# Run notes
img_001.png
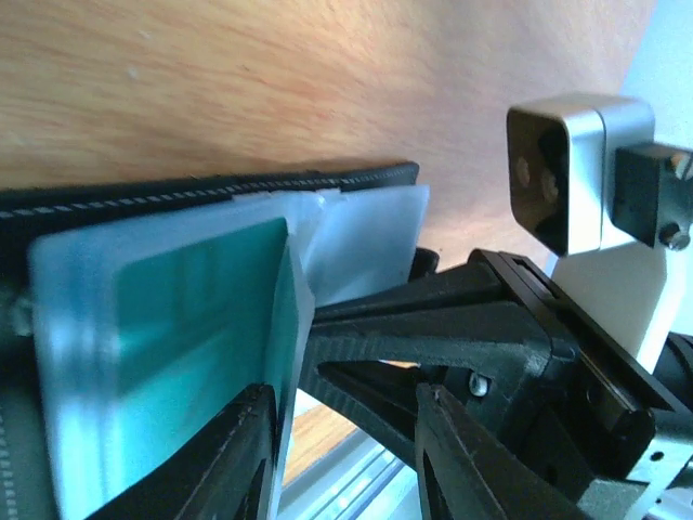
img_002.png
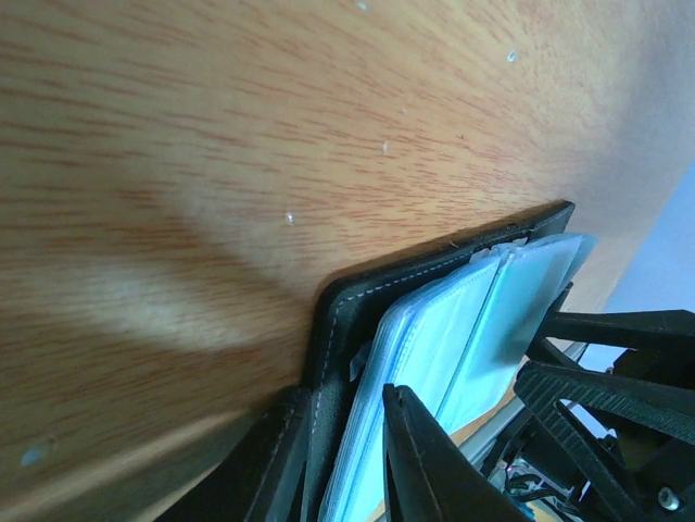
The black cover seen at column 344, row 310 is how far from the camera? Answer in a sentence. The depth of the black cover seen at column 344, row 310 is 0.086 m.
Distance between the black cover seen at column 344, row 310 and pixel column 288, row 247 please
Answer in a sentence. Pixel column 288, row 247 lies at a distance from the black cover seen at column 344, row 310 of about 0.021 m.
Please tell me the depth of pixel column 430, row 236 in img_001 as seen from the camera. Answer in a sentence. The distance from the camera to pixel column 430, row 236 in img_001 is 0.234 m.
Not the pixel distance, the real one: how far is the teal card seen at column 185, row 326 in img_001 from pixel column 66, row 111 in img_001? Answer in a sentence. The estimated distance from pixel column 66, row 111 in img_001 to the teal card seen at column 185, row 326 in img_001 is 0.051 m.
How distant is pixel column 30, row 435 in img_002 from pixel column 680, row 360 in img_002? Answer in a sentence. The estimated distance from pixel column 30, row 435 in img_002 to pixel column 680, row 360 in img_002 is 0.226 m.
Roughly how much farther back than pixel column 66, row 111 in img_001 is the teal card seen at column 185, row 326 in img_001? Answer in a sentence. The camera's distance to the teal card seen at column 185, row 326 in img_001 is greater than its distance to pixel column 66, row 111 in img_001 by 0.026 m.
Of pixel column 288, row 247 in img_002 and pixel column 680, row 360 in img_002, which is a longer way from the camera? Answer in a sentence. Measured from the camera, the farther of pixel column 288, row 247 in img_002 and pixel column 680, row 360 in img_002 is pixel column 680, row 360 in img_002.
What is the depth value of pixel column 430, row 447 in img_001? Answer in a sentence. Relative to the camera, pixel column 430, row 447 in img_001 sits at a depth of 0.085 m.
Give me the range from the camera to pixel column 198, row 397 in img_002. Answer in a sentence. The camera sees pixel column 198, row 397 in img_002 at a depth of 0.073 m.
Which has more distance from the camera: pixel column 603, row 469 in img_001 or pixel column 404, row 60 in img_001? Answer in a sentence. Of pixel column 404, row 60 in img_001 and pixel column 603, row 469 in img_001, the more remote from the camera is pixel column 404, row 60 in img_001.
